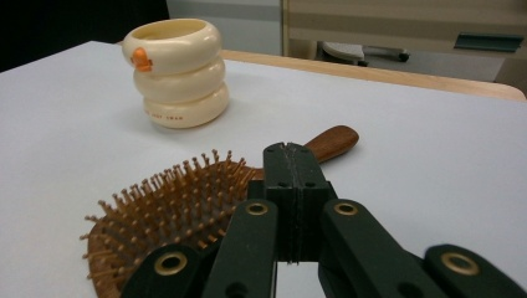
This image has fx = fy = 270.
If something were placed exactly halfway between the handle at (332, 139) and the cream ringed cup at (177, 78), would it appear to the left of the handle at (332, 139)?
Answer:
Yes.
In the picture, if the handle at (332, 139) slid a little to the left, would the sideways gap between the handle at (332, 139) and the wooden hairbrush at (180, 224) widen?
Answer:
No.
